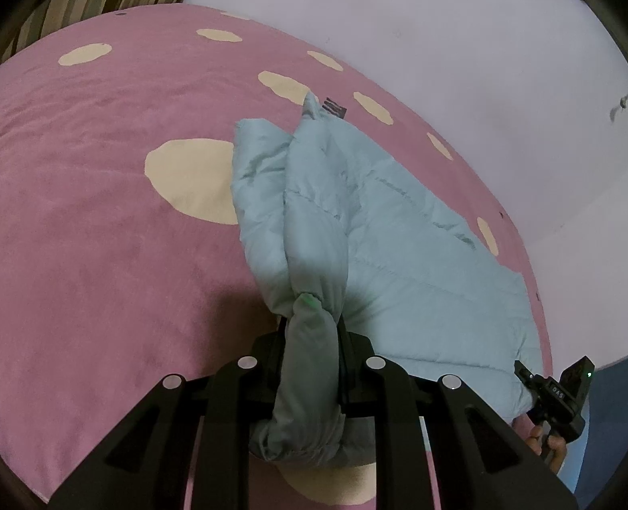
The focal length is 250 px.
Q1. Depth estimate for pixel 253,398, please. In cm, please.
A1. Approximately 6.3cm.

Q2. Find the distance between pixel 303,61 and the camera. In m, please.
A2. That's 0.401m.

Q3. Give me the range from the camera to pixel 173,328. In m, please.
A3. About 0.106m from the camera.

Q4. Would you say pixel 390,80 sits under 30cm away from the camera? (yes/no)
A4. no

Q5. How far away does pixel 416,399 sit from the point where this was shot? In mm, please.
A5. Looks like 60mm.

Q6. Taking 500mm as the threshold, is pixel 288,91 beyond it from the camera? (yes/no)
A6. no

